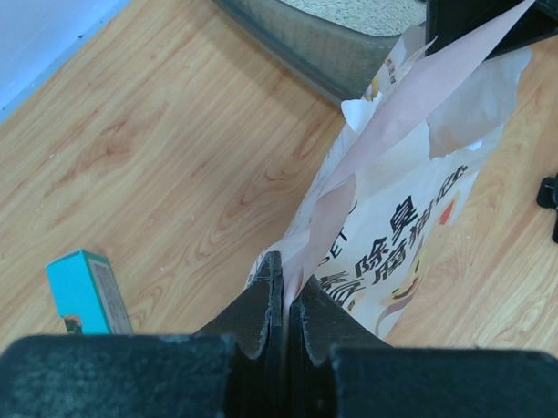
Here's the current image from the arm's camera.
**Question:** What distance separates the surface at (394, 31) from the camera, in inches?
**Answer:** That's 19.1 inches.

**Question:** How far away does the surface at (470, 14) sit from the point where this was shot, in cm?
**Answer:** It's about 17.5 centimetres away.

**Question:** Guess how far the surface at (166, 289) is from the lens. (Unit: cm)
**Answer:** The depth is 41.6 centimetres.

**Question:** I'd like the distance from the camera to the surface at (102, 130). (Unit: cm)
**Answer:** Close to 49.4 centimetres.

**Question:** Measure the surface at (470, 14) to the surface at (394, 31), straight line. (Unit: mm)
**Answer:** roughly 341 millimetres

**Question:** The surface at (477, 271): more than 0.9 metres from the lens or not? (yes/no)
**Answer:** no

